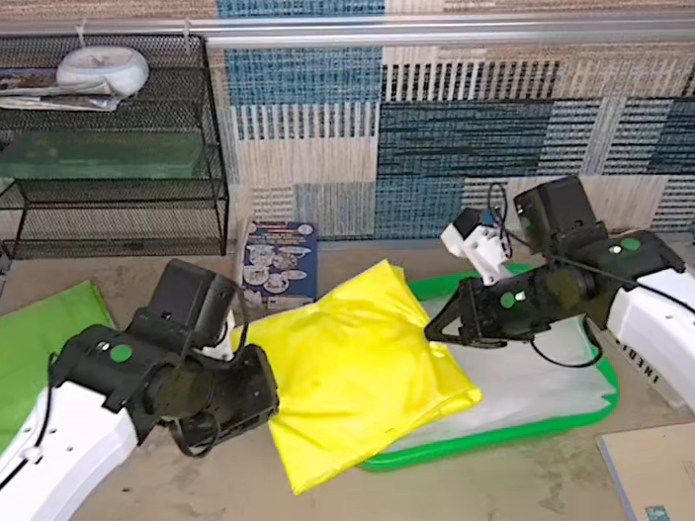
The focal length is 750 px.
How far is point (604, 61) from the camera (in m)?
1.028
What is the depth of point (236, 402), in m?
0.677
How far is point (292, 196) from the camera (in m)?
1.192
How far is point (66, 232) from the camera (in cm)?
123.2
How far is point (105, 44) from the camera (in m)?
0.943
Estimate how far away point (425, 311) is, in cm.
84.2
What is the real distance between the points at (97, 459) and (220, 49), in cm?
67.7
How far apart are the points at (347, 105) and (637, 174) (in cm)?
47.5
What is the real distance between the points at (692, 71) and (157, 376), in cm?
89.1
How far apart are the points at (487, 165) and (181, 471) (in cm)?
64.7
